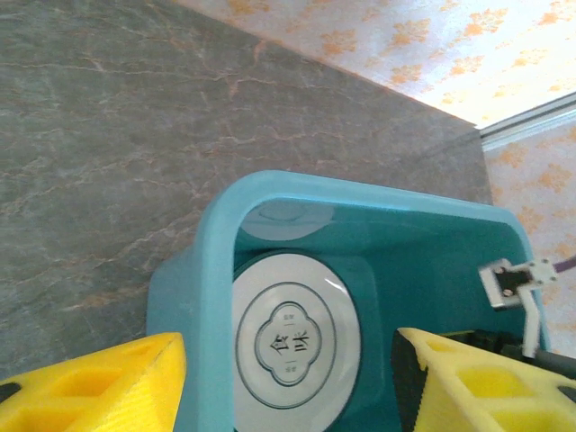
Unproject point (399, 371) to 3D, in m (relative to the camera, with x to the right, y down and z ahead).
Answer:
(0.029, 0.038, 0.088)

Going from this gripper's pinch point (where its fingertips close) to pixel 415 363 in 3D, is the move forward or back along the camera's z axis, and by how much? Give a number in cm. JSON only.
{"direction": "back", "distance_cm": 1.7}

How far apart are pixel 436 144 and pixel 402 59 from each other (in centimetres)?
18.8

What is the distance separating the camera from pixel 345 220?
0.25 metres

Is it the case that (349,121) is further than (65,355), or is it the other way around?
(349,121)

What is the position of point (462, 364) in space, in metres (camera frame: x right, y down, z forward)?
(0.036, 0.030, 0.070)

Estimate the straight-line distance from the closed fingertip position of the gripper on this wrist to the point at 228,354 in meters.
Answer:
0.06

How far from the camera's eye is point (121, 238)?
0.30 m

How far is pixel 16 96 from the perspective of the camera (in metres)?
0.28

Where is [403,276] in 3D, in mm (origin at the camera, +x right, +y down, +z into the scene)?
(146, 73, 429)

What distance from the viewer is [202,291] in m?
0.15

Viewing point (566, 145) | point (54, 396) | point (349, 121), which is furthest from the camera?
point (566, 145)

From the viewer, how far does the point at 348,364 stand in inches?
14.83

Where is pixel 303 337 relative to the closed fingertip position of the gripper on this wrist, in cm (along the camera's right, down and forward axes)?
(1.9, 8.7, 26.3)

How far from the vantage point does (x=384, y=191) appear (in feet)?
0.75

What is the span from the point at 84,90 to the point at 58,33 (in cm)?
5.3

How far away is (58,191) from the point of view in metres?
0.28

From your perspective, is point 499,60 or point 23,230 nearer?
point 23,230

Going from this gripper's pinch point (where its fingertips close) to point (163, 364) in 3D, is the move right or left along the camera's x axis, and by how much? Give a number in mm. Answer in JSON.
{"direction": "left", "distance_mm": 29}

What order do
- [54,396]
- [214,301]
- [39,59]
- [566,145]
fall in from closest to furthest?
[54,396]
[214,301]
[39,59]
[566,145]

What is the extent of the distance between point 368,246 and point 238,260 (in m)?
0.15

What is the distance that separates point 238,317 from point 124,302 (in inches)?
3.89

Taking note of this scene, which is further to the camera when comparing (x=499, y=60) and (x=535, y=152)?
(x=535, y=152)

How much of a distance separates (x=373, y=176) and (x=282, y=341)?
0.922 feet

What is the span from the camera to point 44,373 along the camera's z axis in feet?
0.23

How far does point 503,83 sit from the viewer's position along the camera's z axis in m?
0.60

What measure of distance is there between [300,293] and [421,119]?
427mm
